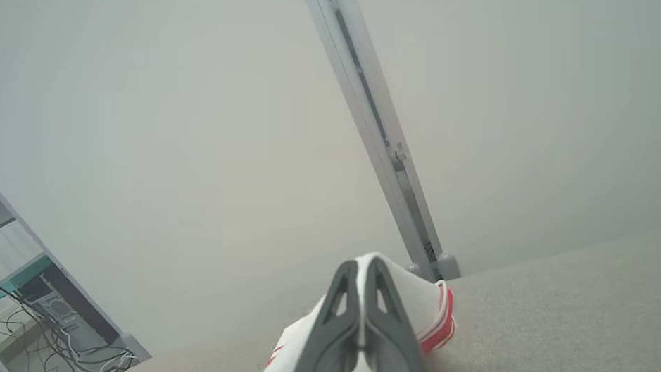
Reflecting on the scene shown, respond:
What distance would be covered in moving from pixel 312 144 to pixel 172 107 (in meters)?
0.282

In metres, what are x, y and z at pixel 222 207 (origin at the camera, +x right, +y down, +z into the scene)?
(-0.235, 0.048, 0.771)

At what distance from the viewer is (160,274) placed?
35.32 inches

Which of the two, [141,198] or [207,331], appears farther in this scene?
[207,331]

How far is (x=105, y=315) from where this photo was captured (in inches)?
39.91

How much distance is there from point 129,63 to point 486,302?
0.724 m

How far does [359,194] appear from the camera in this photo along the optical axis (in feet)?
2.245

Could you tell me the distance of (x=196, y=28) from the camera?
631mm

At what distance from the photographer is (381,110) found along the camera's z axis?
2.038ft

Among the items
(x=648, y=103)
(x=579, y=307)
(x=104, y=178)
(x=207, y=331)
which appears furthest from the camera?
(x=207, y=331)

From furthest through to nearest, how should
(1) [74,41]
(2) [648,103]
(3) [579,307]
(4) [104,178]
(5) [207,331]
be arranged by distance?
(5) [207,331], (4) [104,178], (1) [74,41], (2) [648,103], (3) [579,307]

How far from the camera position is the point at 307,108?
0.646 m

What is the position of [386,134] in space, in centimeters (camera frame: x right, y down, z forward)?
(10.3, -9.3, 63.4)

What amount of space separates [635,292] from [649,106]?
0.361 m

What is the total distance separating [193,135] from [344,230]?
1.173 feet

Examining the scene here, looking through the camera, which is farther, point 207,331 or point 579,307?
point 207,331

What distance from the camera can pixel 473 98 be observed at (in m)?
0.567

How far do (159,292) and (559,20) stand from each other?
1.040 meters

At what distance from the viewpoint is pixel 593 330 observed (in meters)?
0.274

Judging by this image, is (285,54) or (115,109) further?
(115,109)

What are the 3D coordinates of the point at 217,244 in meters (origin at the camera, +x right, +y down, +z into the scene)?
(-0.260, 0.137, 0.816)

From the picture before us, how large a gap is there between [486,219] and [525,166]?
0.121 metres

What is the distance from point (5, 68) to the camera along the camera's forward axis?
28.70 inches
